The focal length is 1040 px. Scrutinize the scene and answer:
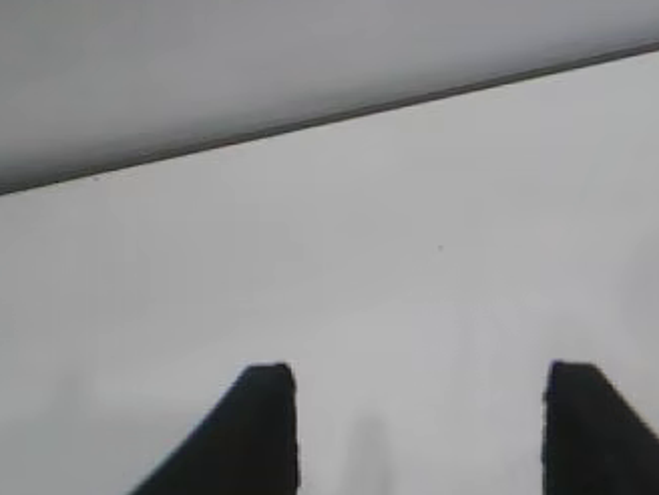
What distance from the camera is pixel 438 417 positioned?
0.289m

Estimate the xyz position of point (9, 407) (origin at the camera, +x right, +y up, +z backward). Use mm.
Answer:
(-84, -42, -287)

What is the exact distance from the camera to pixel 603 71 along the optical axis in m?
0.327

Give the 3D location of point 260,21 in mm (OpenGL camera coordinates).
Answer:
(-18, 61, -279)

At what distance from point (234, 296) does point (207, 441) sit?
0.197 m

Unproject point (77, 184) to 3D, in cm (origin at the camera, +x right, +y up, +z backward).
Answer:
(-7.3, 1.9, -31.0)

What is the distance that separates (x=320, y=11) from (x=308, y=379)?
10.1cm

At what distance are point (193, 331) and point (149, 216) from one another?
3.7 centimetres

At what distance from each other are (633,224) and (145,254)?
14.4cm

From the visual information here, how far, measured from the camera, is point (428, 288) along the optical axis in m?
0.300

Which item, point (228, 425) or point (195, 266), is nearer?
point (228, 425)

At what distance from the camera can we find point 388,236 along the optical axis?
305 millimetres

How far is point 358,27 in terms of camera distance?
0.293 meters

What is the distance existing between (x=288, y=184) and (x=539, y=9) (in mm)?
93

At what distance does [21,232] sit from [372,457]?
0.117m

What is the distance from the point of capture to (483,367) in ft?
0.962

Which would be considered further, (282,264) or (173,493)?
(282,264)

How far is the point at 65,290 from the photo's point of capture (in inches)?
11.72

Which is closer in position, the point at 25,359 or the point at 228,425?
the point at 228,425

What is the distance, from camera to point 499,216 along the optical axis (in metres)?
0.308

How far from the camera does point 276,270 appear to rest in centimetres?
30.1
